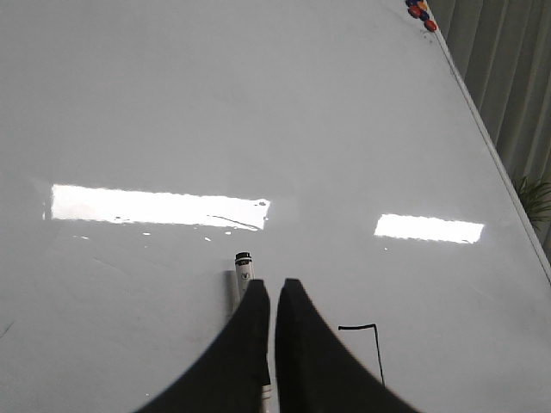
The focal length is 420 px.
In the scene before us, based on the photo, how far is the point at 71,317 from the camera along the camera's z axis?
30.7cm

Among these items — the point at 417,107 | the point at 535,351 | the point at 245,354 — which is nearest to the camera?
the point at 245,354

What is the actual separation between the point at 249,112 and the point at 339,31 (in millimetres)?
256

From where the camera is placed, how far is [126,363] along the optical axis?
313mm

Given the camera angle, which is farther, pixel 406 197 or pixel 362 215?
pixel 406 197

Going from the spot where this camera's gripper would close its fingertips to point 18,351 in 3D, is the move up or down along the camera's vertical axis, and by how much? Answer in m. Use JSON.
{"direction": "down", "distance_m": 0.074}

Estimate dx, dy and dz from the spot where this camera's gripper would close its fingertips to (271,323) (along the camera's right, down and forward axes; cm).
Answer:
(-0.1, -0.5, -2.6)

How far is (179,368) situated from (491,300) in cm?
41.5

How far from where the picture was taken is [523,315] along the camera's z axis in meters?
0.572

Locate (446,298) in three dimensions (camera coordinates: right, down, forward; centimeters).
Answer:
(20.4, 13.2, 51.3)

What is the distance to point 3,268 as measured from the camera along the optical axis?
0.300m

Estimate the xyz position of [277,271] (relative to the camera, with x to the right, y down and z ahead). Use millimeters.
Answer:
(2, 80, 413)

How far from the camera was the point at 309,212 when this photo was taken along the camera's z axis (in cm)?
46.6

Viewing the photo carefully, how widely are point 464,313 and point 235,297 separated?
302mm

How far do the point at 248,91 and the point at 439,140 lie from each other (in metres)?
0.325

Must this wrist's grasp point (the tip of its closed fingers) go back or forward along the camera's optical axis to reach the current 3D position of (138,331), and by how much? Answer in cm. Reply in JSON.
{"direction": "forward", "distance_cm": 21.0}

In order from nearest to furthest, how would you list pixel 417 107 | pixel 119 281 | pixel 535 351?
pixel 119 281
pixel 535 351
pixel 417 107

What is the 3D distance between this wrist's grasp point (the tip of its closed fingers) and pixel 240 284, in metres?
0.263

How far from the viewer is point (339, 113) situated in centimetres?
56.3

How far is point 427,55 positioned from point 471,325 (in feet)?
1.536

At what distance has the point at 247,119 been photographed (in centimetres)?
47.7

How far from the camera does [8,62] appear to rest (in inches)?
14.42

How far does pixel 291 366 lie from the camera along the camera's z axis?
85 millimetres

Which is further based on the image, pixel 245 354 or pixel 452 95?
pixel 452 95

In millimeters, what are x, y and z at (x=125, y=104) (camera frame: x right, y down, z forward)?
(-144, -81, 407)

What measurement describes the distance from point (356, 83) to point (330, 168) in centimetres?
16.9
